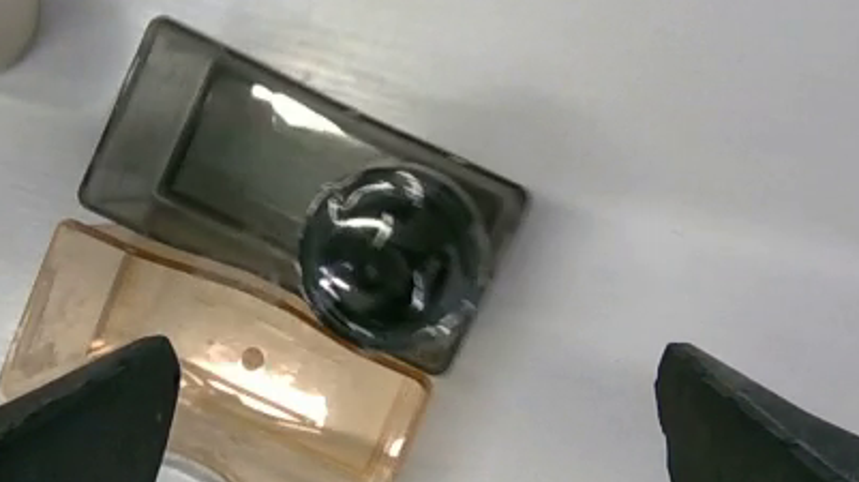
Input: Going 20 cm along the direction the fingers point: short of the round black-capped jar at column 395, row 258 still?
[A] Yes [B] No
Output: B
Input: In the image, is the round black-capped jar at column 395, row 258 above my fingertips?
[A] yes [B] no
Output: A
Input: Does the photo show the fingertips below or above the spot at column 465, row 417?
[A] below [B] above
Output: B
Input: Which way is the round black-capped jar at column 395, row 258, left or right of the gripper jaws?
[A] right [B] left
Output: B
